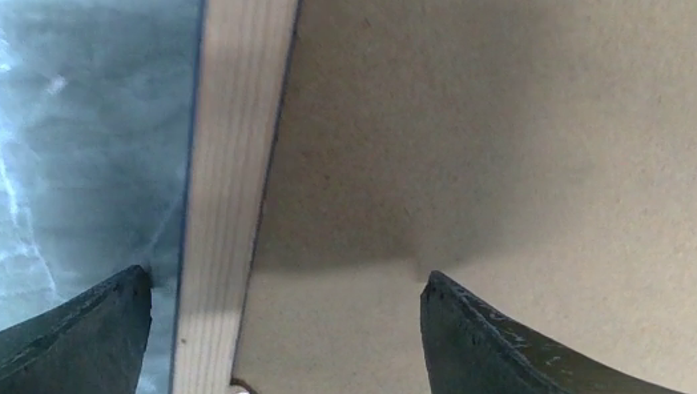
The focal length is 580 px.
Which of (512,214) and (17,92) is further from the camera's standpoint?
(512,214)

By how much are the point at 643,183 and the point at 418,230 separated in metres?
0.062

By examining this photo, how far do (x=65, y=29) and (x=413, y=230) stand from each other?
0.092 metres

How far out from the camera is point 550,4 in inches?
4.75

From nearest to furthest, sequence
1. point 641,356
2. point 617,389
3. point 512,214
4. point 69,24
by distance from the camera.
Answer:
point 617,389, point 69,24, point 512,214, point 641,356

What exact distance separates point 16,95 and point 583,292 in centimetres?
16.0

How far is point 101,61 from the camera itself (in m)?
0.113

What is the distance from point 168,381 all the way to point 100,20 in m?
0.113

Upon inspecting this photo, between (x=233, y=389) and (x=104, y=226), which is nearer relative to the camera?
(x=104, y=226)

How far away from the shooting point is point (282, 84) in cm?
11.5

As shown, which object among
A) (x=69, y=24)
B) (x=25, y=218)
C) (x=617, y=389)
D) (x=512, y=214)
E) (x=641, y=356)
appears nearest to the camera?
(x=617, y=389)

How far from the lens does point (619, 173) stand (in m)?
0.153

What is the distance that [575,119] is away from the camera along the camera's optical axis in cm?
13.9

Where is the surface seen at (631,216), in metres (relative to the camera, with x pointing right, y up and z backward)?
(0.078, -0.005, -0.163)

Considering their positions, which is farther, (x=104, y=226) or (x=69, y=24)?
(x=104, y=226)

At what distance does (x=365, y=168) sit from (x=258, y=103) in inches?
1.23

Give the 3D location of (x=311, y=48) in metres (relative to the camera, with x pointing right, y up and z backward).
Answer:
(-0.007, 0.029, -0.114)

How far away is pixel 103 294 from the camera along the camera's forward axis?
0.373 feet

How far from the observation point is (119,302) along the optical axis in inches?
4.68

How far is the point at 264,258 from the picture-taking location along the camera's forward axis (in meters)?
0.143

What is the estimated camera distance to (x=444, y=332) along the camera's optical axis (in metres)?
0.121

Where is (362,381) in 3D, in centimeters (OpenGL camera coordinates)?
(0.4, -5.8, -18.2)
